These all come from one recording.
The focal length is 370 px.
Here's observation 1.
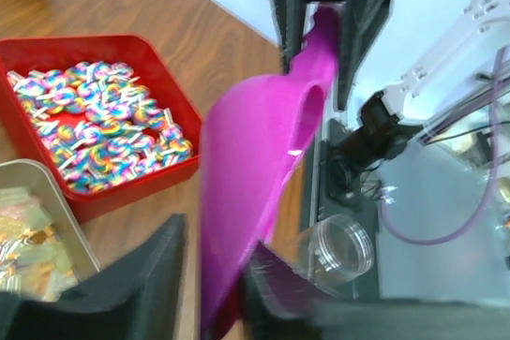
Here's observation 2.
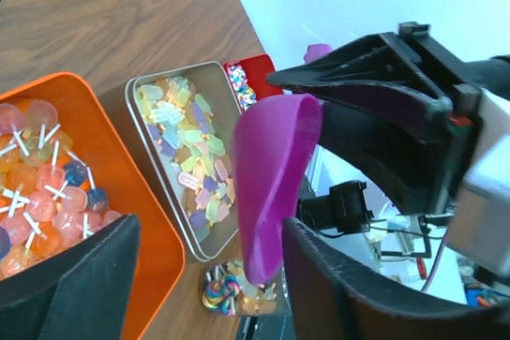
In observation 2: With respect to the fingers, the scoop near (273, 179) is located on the right.
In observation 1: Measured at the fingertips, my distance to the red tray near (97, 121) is 31 cm.
